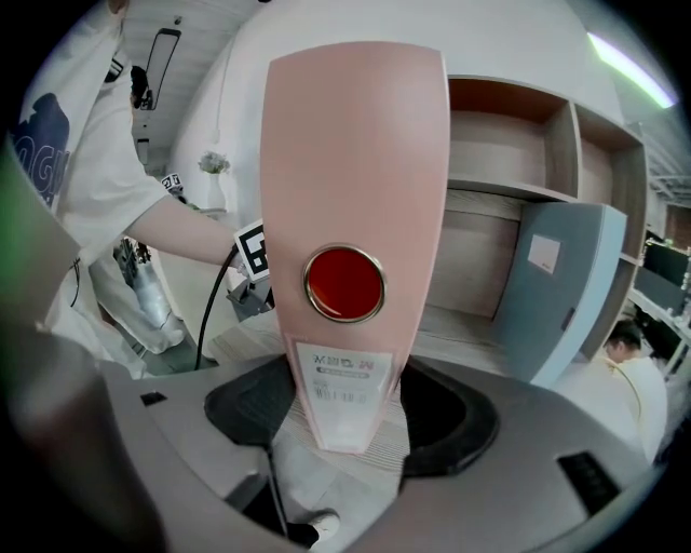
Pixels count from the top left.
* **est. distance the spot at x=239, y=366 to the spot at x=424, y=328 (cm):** 44.4
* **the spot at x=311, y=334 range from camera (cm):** 6.2
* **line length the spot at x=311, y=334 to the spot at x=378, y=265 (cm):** 3.8
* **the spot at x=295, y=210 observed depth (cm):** 4.5
